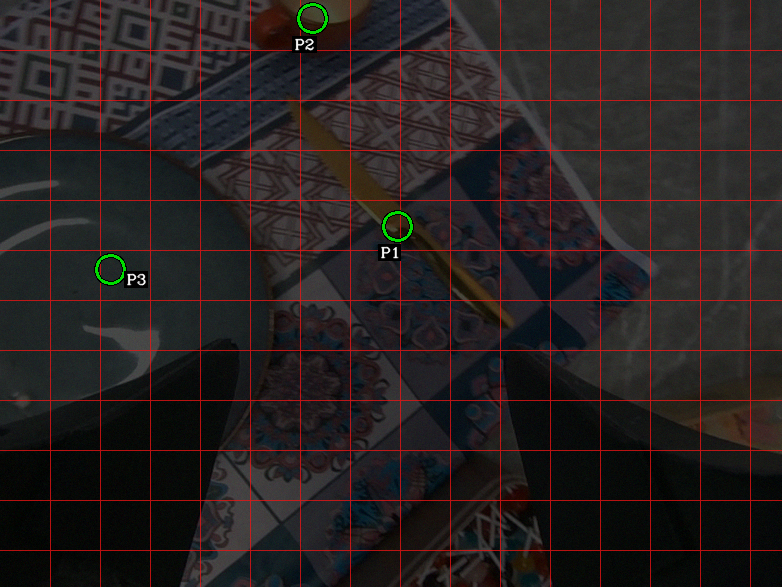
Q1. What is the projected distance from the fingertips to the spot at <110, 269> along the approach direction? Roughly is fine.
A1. about 4 inches

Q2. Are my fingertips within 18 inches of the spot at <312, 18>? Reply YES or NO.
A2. YES

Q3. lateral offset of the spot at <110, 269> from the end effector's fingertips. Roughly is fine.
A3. 6 inches left

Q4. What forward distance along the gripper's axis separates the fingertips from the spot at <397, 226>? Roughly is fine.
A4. about 6 inches

